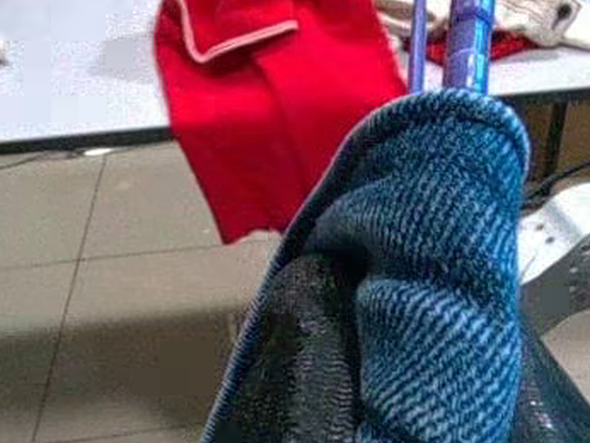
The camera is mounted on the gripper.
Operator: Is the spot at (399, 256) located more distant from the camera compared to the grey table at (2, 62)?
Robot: no
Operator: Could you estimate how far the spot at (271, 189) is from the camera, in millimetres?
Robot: 714 millimetres
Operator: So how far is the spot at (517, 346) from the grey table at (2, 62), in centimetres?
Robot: 88.6 centimetres
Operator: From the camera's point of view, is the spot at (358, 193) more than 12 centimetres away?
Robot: no
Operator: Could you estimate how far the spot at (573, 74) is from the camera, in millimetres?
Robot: 755 millimetres
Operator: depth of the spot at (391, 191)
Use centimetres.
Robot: 6.7 centimetres
